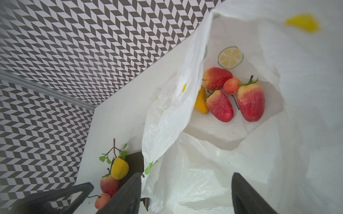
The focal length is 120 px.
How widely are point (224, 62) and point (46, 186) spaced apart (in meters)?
0.941

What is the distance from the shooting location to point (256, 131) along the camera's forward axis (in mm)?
237

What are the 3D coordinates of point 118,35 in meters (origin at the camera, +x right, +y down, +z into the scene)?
(-0.235, -0.273, 0.478)

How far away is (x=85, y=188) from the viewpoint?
21.4 cm

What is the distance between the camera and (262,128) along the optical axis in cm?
23.4

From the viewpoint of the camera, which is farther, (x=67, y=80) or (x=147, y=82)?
(x=67, y=80)

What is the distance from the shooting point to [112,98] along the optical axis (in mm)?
662

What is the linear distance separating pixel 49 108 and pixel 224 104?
93.0 centimetres

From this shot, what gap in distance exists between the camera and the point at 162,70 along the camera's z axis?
478 mm

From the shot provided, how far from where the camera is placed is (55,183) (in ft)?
2.030

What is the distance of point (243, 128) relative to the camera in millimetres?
255

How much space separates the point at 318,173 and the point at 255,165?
0.080 m

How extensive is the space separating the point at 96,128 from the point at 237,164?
2.331 feet

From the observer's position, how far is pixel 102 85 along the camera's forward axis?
668 millimetres

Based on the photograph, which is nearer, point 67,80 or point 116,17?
point 116,17

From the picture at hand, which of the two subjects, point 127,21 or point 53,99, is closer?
point 127,21

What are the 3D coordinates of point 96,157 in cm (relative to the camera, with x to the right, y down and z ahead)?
(-38.2, 21.7, 56.2)

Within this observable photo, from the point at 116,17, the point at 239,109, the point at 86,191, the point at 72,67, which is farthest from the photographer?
the point at 72,67

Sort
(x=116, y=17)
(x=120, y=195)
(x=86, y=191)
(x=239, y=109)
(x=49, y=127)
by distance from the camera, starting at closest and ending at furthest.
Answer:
1. (x=120, y=195)
2. (x=86, y=191)
3. (x=239, y=109)
4. (x=116, y=17)
5. (x=49, y=127)

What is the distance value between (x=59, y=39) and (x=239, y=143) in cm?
68.9

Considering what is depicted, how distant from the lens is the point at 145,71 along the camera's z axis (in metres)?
0.553

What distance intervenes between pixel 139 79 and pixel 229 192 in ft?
1.676

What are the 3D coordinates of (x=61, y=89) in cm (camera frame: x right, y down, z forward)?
(-62.5, -9.6, 64.9)
